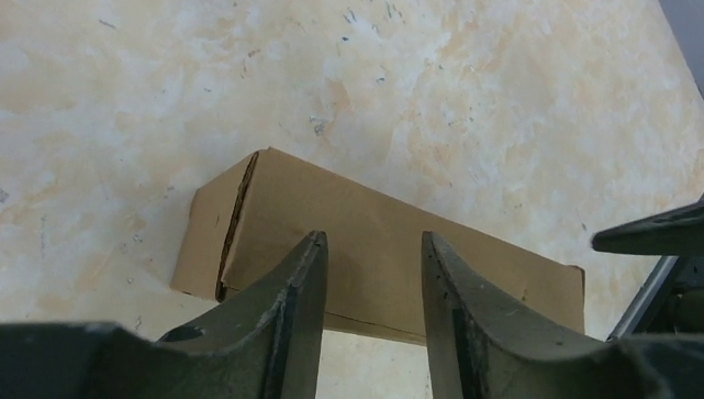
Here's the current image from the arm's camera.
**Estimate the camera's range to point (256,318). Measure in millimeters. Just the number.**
83

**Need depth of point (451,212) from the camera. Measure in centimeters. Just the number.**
32.0

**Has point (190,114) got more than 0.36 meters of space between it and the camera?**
no

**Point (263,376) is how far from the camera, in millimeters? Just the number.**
70

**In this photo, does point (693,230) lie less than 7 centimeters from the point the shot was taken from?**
no

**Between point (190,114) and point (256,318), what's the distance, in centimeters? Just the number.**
18.7

